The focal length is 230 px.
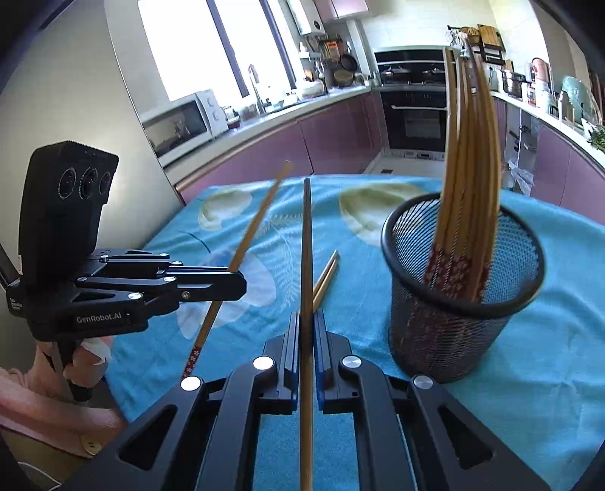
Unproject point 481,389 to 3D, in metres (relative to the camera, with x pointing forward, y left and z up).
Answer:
(0.107, -0.123, -0.090)

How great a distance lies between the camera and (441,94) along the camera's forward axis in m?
1.414

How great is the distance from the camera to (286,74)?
5.858 feet

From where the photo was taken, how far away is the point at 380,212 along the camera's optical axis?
27.9cm

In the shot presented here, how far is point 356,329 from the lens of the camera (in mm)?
179

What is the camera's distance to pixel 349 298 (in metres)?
0.204

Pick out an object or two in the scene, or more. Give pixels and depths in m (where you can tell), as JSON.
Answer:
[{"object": "cabinets", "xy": [333, 140], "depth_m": 1.347}, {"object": "mesh holder", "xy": [450, 340]}]

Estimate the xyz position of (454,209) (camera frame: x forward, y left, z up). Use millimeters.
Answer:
(109, -85, 29)

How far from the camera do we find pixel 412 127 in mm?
1821

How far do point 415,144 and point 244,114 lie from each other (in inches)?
65.73

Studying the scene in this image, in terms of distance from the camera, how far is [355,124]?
5.333ft

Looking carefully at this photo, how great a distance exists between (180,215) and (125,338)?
1.062 ft

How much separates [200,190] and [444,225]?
2.410 ft

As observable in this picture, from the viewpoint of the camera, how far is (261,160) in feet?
2.886

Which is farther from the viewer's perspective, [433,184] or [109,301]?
[433,184]

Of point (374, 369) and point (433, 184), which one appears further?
point (433, 184)

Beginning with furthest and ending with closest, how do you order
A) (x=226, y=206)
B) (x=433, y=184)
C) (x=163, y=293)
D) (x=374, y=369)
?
(x=226, y=206) → (x=433, y=184) → (x=163, y=293) → (x=374, y=369)

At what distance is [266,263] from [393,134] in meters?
2.346
